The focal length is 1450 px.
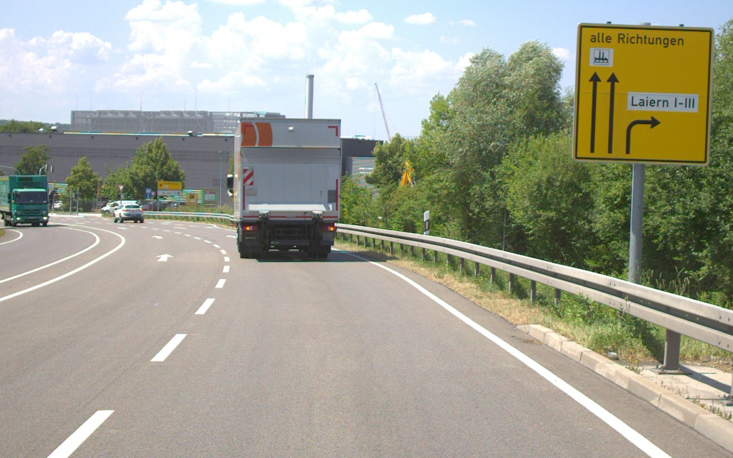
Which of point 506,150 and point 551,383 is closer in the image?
point 551,383

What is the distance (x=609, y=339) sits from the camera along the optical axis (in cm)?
1391

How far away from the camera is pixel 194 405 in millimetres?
10894

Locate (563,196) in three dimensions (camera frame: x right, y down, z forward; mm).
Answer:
(7979, -1313, 58412)

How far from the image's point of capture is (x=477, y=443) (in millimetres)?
9202

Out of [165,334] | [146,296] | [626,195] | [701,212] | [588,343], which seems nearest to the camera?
[588,343]

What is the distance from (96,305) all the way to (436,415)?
11296 millimetres

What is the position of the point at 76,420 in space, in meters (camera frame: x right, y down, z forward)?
(-2.00, 1.31, 10.01)

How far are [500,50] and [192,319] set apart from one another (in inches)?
2126

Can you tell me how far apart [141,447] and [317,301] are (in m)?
13.3

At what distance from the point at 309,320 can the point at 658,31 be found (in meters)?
6.81

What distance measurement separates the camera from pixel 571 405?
10899mm

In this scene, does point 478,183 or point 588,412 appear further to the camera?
point 478,183

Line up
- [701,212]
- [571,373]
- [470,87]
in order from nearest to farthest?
1. [571,373]
2. [701,212]
3. [470,87]

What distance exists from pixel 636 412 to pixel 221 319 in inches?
357

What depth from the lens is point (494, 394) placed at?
37.9 ft

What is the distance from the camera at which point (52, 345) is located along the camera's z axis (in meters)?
15.1

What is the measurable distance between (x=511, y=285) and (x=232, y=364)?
1160 cm

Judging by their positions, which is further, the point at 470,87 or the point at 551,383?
the point at 470,87

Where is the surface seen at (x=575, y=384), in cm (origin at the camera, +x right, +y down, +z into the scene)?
(177, 131, 1223)

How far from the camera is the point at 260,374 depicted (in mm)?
12884

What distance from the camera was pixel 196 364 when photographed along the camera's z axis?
44.4ft

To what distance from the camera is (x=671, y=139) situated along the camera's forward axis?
2107 centimetres
